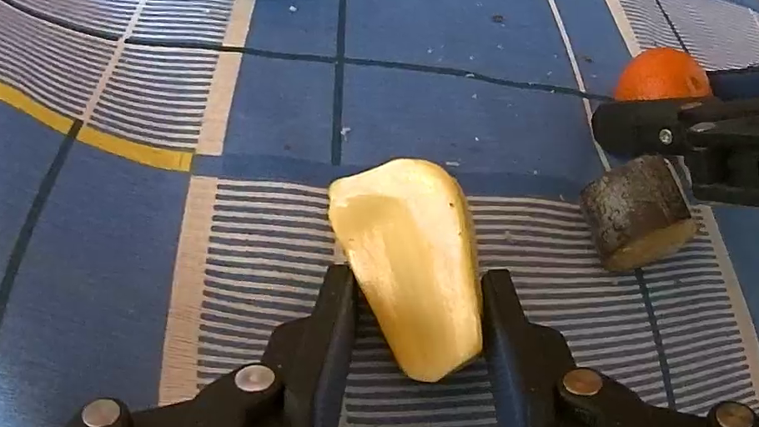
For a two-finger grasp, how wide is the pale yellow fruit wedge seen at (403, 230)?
2.6 cm
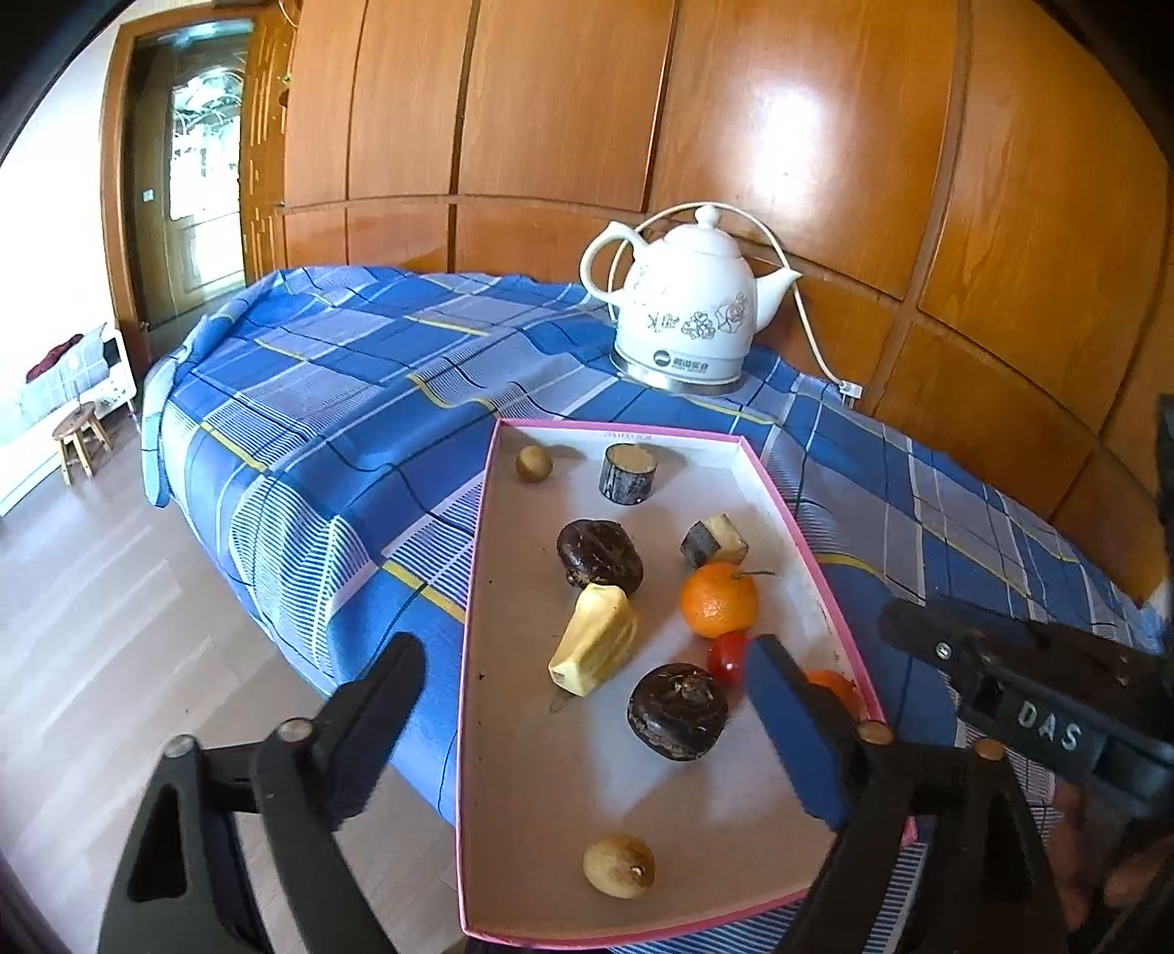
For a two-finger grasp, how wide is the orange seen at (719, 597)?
4.0 cm
